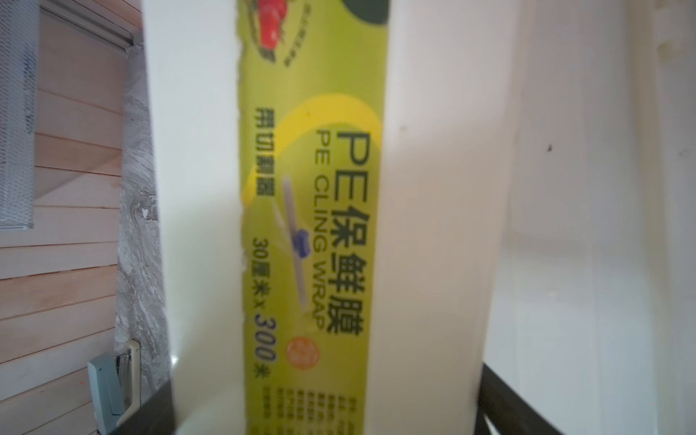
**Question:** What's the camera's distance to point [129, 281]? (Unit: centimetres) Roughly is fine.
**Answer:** around 49 cm

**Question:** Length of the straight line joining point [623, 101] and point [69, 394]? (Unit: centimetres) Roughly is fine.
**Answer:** around 83 cm

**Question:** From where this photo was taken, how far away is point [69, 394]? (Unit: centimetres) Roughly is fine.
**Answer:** around 48 cm

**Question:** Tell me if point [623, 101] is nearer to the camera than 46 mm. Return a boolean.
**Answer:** false

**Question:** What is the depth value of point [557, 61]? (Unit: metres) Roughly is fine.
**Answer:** around 0.12 m

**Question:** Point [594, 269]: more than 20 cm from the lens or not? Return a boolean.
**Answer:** false

